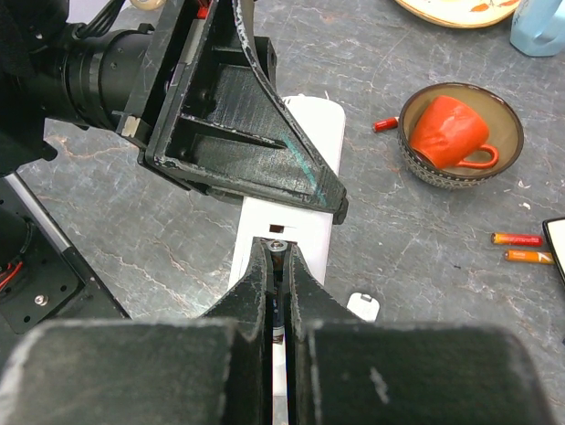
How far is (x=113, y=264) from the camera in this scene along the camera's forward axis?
1.192 feet

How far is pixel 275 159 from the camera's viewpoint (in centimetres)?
16.1

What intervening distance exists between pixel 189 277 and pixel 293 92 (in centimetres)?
25.5

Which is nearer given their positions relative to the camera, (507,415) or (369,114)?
(507,415)

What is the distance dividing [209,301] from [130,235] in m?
0.115

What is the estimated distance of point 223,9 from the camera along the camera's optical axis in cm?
16.9

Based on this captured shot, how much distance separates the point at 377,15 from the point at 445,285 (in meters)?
0.381

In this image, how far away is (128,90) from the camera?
181 mm

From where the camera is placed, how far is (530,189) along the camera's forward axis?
0.365 m

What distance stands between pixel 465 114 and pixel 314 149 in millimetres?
231

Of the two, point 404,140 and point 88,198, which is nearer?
point 404,140

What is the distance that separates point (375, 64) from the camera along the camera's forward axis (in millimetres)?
455

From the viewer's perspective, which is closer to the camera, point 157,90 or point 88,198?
point 157,90

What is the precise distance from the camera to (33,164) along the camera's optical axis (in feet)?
1.402

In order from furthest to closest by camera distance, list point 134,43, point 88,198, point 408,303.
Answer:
point 88,198 → point 408,303 → point 134,43

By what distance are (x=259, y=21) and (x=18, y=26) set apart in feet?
1.310

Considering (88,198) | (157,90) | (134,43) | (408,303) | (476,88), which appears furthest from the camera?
(88,198)

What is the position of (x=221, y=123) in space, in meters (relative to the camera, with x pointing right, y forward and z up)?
(-0.029, 0.170, 0.042)

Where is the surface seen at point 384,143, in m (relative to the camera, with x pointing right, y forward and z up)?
(0.116, 0.402, 0.078)

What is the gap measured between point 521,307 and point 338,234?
176 millimetres

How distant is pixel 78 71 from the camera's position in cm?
18.7

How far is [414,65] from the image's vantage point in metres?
0.449

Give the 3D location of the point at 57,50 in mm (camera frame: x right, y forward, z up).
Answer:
(-120, 189, 87)
